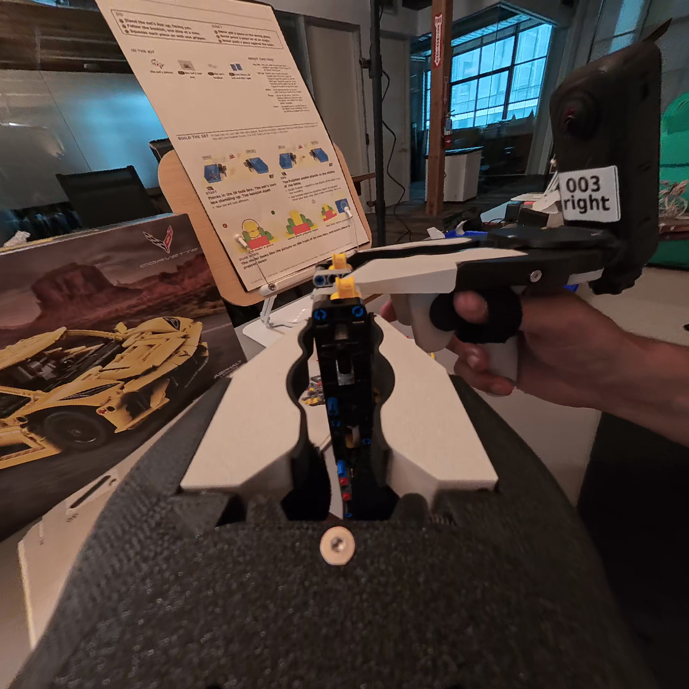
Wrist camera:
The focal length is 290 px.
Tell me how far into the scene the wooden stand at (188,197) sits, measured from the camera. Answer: 42 cm
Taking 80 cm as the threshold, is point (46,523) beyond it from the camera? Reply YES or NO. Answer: NO
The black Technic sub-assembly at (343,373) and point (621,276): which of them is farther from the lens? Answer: point (621,276)
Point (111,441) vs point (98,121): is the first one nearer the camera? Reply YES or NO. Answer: YES
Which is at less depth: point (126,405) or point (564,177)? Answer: point (564,177)
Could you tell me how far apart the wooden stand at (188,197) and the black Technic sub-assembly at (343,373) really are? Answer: 42 cm
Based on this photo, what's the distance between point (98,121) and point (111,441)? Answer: 406 cm
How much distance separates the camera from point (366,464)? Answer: 16 cm
